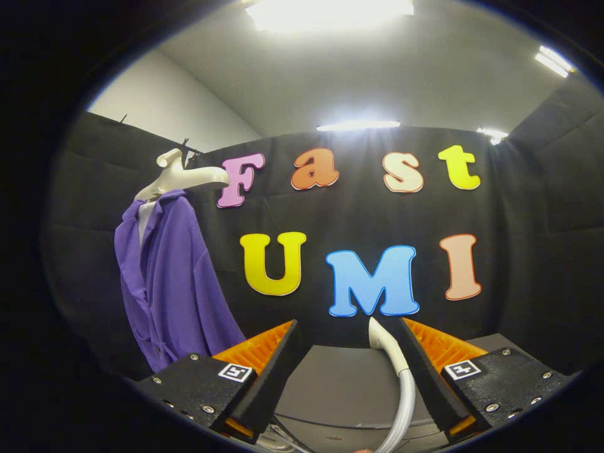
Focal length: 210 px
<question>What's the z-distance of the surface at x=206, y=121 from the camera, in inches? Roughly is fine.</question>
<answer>78</answer>
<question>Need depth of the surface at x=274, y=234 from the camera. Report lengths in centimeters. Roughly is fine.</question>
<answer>90</answer>
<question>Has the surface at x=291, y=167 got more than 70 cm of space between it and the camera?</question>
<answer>Yes.</answer>
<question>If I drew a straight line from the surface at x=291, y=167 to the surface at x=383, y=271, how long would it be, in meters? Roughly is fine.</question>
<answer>0.69</answer>
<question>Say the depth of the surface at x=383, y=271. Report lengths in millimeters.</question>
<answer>708</answer>
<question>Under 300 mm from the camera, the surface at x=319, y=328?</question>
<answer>No.</answer>
